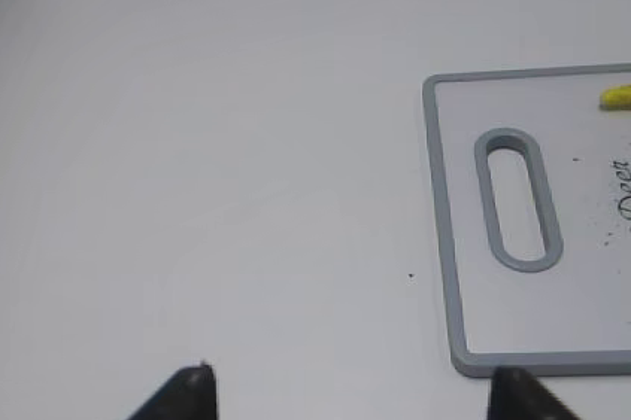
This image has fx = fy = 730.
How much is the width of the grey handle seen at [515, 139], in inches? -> About 1.6 inches
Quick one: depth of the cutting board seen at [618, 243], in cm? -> About 41.2 centimeters
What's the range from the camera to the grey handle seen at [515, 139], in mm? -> About 469 millimeters
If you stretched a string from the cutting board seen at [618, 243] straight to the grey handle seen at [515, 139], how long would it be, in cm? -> About 9.7 centimeters
